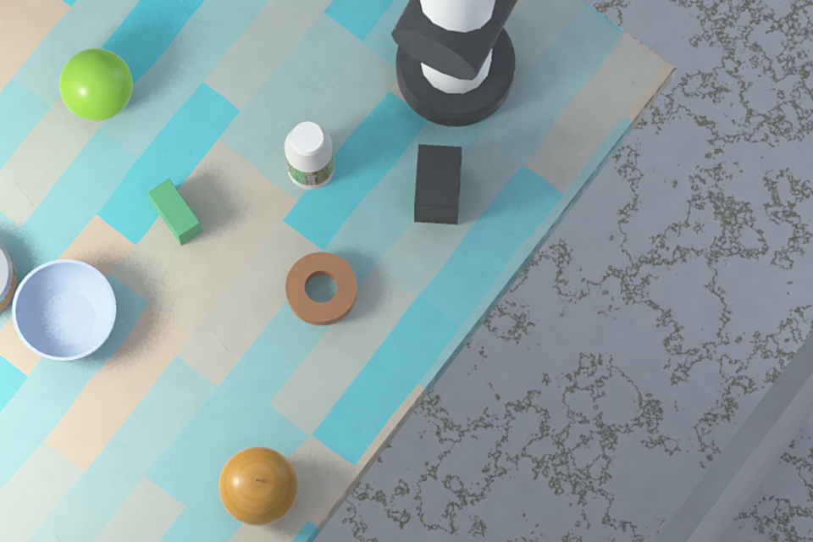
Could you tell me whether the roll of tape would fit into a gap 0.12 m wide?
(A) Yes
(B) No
A
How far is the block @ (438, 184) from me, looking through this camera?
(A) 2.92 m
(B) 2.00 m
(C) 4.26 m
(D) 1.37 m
A
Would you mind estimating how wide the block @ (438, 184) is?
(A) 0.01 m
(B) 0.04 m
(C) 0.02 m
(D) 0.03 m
B
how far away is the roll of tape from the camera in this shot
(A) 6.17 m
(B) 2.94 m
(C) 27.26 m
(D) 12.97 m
B
